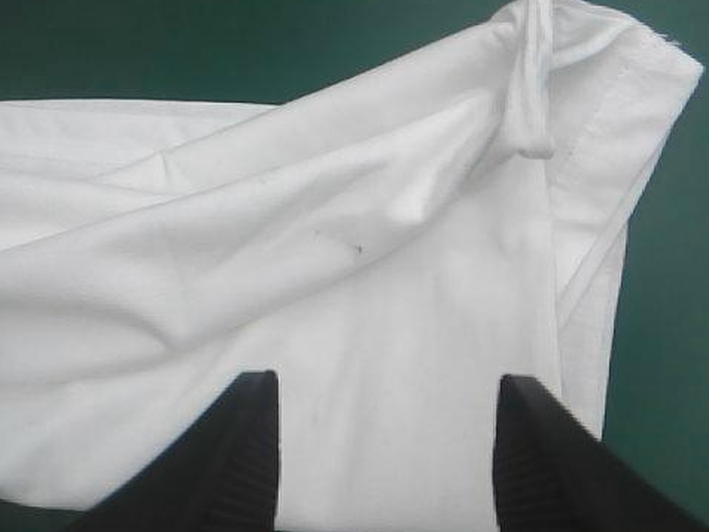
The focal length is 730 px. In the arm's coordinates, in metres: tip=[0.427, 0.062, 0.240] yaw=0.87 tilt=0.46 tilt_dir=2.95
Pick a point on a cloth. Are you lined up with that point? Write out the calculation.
Cloth: at (398, 237)
Going straight down, the gripper lands at: (478, 338)
Offset right in the image ~ -0.029 m
Offset up in the image ~ 0.036 m
Image right, in the arm's axes = (cos(yaw), sin(yaw)) = (cos(0.87), sin(0.87)) = (0.645, 0.764)
Image up, in the arm's axes = (-sin(yaw), cos(yaw)) = (-0.764, 0.645)
Move = offset right * image right + offset up * image up = -0.029 * (0.645, 0.764) + 0.036 * (-0.764, 0.645) = (-0.046, 0.001) m
Target = tip + move = (0.427, 0.062) + (-0.046, 0.001) = (0.381, 0.063) m
Length of the move = sqrt((-0.046)**2 + 0.001**2) = 0.046 m
Lined up (within 0.02 m)? 0.046 >= 0.02, so no
